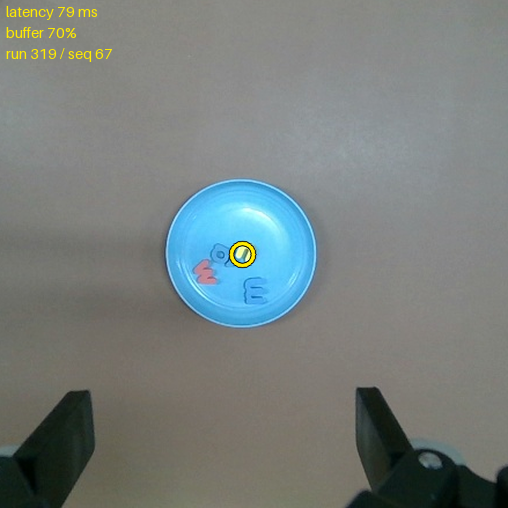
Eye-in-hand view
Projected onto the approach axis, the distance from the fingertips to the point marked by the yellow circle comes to 44 cm.
